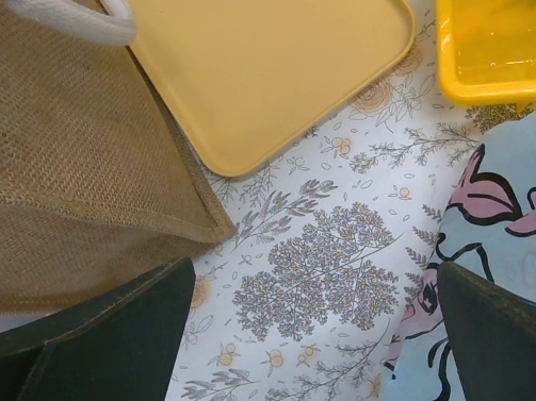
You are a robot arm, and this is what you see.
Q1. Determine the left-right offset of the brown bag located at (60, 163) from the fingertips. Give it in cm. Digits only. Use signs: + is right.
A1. -12.9

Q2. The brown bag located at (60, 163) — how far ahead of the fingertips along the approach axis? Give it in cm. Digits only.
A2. 7.3

